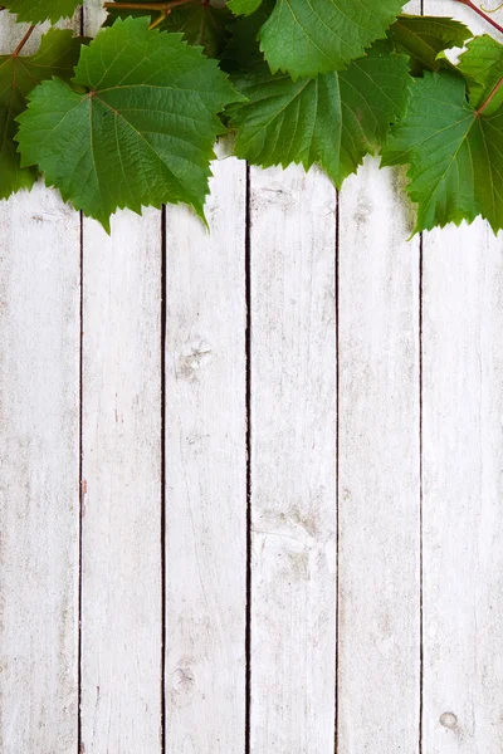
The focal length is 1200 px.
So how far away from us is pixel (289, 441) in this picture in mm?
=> roughly 787 millimeters
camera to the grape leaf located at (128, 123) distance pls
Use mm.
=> roughly 719 millimeters
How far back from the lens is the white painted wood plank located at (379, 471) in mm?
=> roughly 792 millimeters
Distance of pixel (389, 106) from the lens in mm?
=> roughly 719 millimeters
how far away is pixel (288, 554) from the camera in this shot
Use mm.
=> roughly 787 millimeters
